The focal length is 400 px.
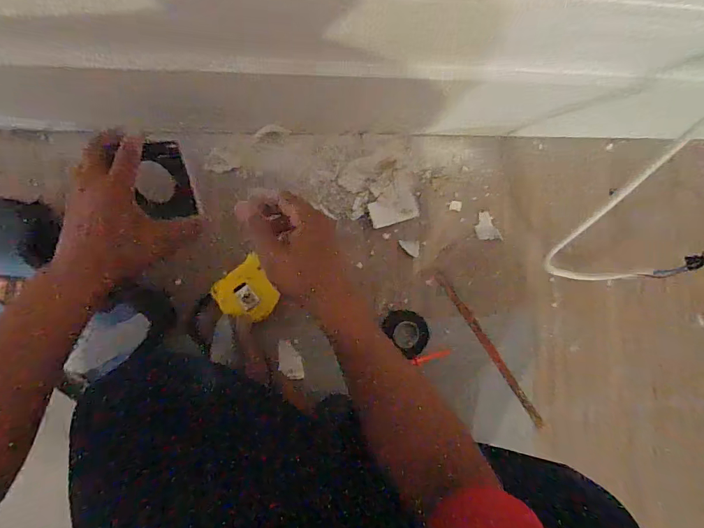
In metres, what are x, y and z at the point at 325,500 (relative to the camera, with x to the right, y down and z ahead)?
(-0.032, 0.287, 0.486)

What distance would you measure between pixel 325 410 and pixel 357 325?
0.121 metres

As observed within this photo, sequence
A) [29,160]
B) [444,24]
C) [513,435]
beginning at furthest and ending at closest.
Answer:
1. [513,435]
2. [29,160]
3. [444,24]

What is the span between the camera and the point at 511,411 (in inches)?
23.99

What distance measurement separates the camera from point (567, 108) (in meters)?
0.522

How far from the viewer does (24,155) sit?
1.596 ft

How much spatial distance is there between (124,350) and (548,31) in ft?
2.080

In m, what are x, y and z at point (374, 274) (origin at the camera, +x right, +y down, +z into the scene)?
(0.033, 0.015, 0.576)

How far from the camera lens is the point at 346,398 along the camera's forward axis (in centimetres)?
54.3

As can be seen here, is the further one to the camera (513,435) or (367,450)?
(513,435)

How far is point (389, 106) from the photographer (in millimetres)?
559

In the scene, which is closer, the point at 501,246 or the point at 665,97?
the point at 665,97

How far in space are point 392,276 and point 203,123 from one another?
0.329 metres

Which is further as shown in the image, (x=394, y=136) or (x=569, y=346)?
(x=569, y=346)

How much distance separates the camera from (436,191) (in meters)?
0.592

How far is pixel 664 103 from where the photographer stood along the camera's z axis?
43.5 cm

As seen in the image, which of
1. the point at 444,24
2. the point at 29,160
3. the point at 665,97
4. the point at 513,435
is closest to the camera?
the point at 444,24

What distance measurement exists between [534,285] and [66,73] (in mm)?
695

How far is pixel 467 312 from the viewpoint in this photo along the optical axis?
1.996ft

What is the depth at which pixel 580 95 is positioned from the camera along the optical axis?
50.6 centimetres

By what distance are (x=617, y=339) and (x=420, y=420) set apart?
0.403m

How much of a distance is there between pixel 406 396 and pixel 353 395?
7.5 cm

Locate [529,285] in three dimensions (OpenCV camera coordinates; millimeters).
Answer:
(276, 33, 615)
